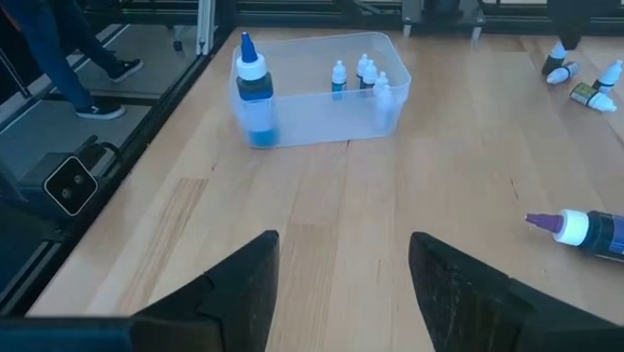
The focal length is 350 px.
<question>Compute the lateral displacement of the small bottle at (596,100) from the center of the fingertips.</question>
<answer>Just about 317 mm right.</answer>
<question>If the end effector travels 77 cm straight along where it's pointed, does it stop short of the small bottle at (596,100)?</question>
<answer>no</answer>
